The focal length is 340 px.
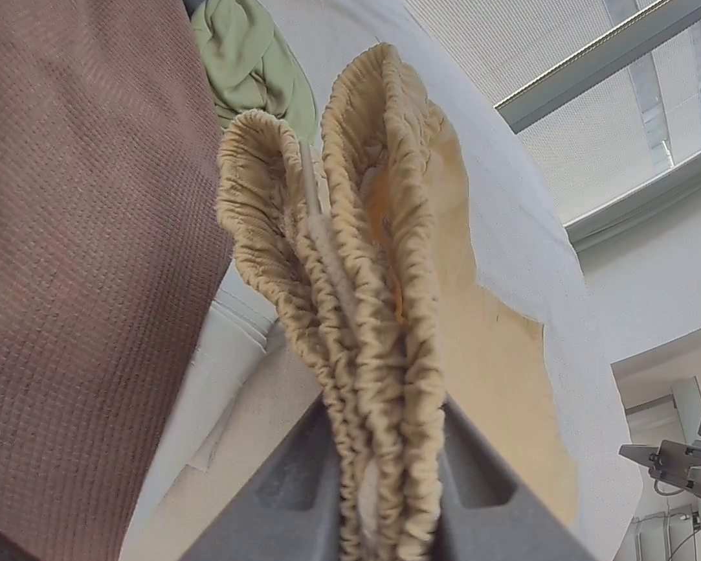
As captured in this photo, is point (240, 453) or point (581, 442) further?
point (581, 442)

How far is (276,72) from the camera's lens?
0.190 meters

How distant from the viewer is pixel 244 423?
155 mm

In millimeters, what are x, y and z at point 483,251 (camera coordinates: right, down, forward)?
(173, -34, 418)

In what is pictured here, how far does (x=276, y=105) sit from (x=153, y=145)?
0.098 metres

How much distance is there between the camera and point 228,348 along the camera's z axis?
0.479ft

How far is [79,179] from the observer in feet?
0.300

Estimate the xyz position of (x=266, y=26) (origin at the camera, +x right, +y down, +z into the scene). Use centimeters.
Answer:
(-6.3, -17.4, 19.0)

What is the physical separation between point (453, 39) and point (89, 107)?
4.545 feet

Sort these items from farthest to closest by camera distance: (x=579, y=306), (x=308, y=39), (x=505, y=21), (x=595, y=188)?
(x=595, y=188), (x=505, y=21), (x=579, y=306), (x=308, y=39)

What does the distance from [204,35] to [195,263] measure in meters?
0.137

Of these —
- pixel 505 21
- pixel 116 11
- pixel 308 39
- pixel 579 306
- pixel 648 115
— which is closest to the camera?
pixel 116 11

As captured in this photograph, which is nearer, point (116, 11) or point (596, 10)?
point (116, 11)

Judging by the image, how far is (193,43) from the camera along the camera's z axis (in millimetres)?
150

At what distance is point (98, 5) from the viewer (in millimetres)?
95

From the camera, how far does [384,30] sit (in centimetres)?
49.5

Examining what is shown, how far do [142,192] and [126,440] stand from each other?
0.090 m

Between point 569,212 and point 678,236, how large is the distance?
0.703m

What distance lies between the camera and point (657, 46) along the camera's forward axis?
81.9 cm

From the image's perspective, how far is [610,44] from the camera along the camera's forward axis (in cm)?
91.9

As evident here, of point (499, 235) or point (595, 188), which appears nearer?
point (499, 235)

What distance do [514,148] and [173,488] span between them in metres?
1.195

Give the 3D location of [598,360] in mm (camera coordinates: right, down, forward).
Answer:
(646, 242, 765)
